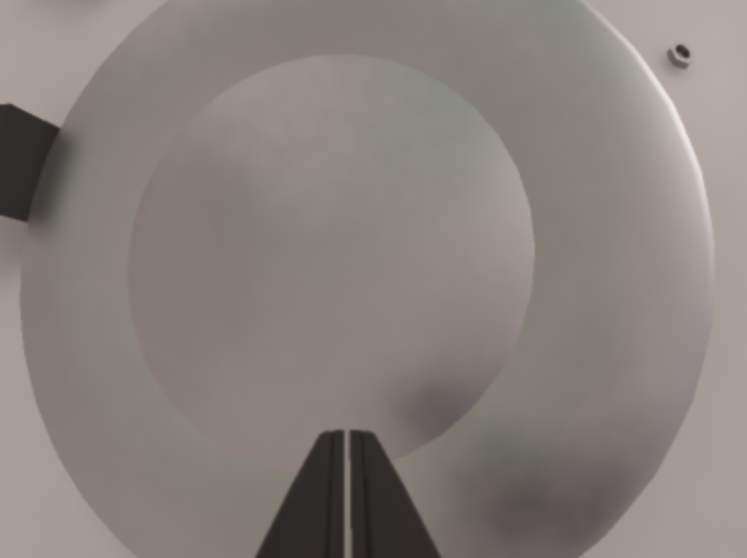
The in-plane displacement between the gripper axis and the nut amounts to 13 centimetres right and 11 centimetres up.
The in-plane displacement between the gripper axis and point <412, 458> amounts to 2 centimetres right and 3 centimetres down.
The in-plane displacement between the gripper axis and point <36, 47> amounts to 20 centimetres left and 15 centimetres up.
In the gripper's forward direction, the gap from the tips to the plate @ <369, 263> measures 7 centimetres.
To be level with the nut, the gripper must still advance 7 centimetres.
The axial distance from the jaws to point <412, 458> is 4 centimetres.
The remaining forward travel before the fingers are even with point <36, 47> is 18 centimetres.
